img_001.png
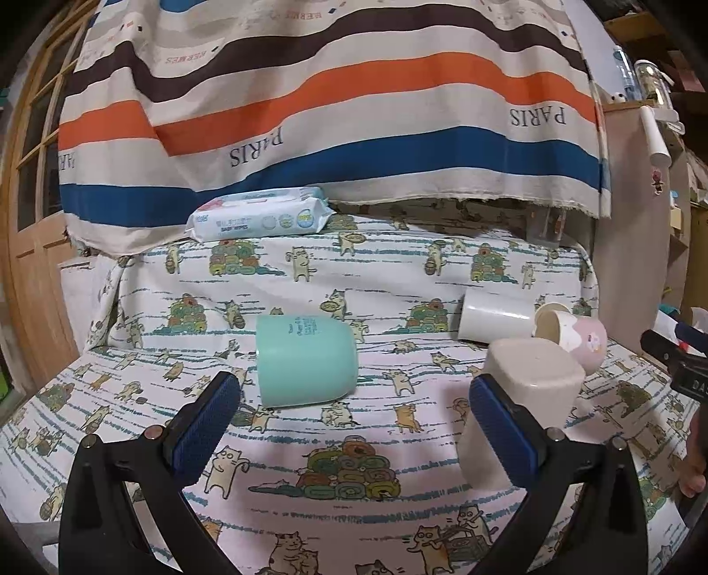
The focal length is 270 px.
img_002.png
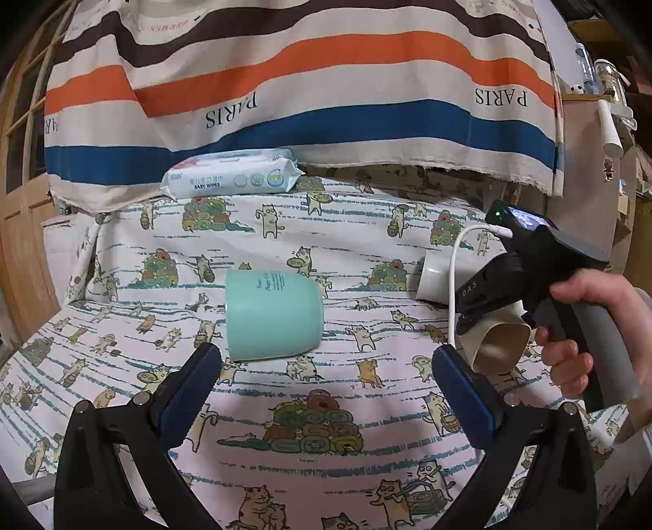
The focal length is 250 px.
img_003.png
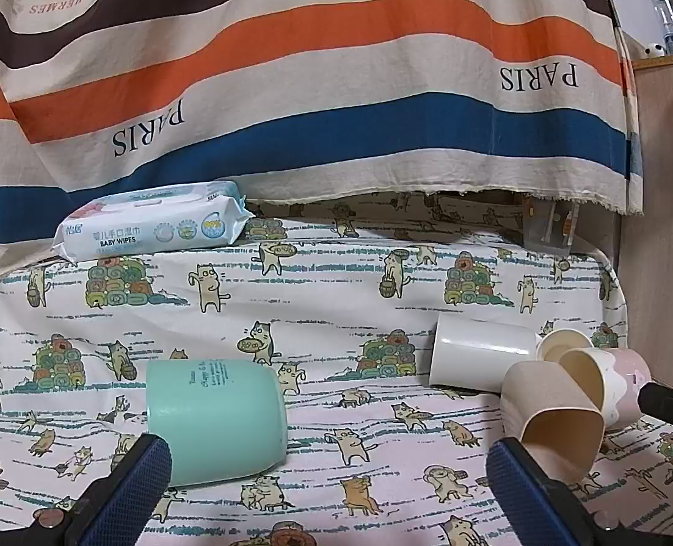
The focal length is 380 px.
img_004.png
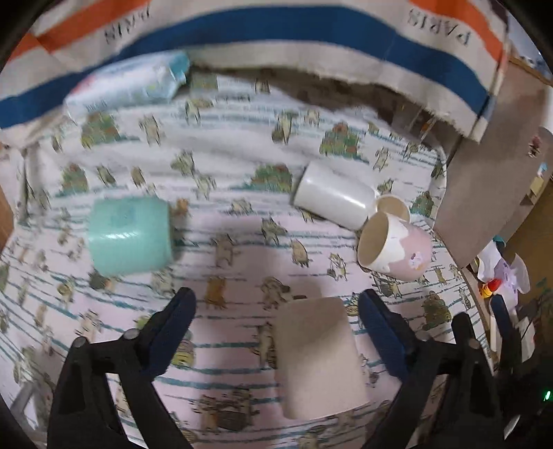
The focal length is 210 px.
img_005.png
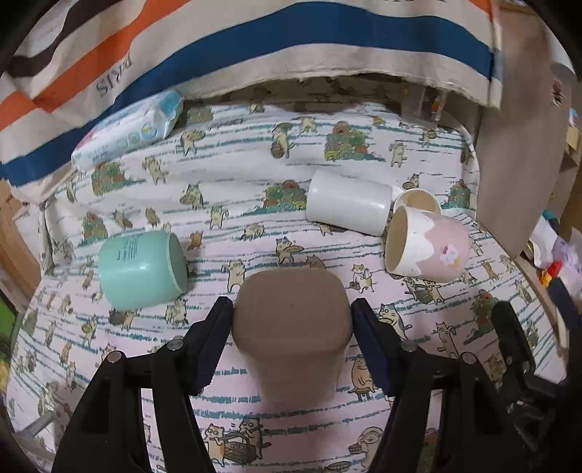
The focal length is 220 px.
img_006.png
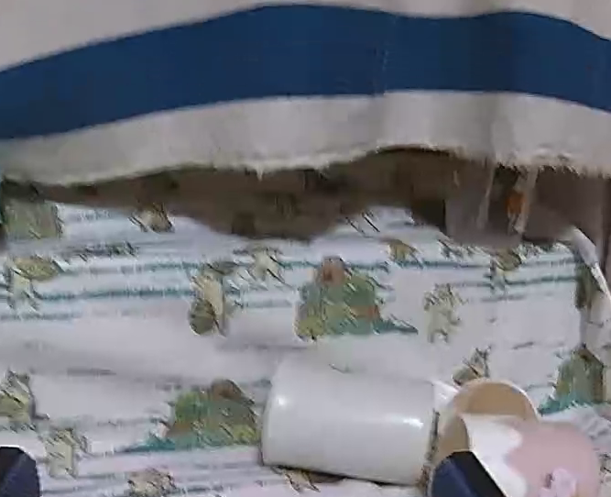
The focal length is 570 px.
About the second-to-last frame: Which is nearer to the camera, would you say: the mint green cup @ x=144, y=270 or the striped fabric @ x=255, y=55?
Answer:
The mint green cup.
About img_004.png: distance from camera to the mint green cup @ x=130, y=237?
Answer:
0.172 m.
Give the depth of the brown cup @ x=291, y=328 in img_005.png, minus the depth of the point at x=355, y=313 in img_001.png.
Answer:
-0.322 m.
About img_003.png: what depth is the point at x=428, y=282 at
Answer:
0.422 m.
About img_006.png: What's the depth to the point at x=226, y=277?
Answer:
0.400 m.
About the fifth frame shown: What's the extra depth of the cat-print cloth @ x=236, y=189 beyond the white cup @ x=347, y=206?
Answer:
0.052 m.
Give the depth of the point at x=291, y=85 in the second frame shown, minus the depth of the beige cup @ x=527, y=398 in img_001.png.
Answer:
0.206 m.
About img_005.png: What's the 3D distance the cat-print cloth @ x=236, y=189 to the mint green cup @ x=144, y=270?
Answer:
0.199 m.
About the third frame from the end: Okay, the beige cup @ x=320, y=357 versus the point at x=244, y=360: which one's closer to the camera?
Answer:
The beige cup @ x=320, y=357.
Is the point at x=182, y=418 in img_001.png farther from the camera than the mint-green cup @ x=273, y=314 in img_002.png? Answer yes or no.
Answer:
No.
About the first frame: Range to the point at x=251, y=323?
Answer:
0.400 m.
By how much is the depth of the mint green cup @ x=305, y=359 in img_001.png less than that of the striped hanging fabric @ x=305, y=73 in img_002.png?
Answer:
0.095 m.
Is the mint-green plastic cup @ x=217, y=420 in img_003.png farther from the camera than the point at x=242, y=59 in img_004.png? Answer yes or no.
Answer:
No.
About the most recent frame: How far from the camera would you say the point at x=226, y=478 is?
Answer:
0.378 m.
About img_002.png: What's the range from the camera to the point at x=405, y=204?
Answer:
0.379 m.
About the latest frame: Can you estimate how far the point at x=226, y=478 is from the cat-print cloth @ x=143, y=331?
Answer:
0.122 m.
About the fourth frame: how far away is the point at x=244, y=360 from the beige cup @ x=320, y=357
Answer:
0.086 m.
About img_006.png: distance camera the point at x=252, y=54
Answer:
0.360 m.
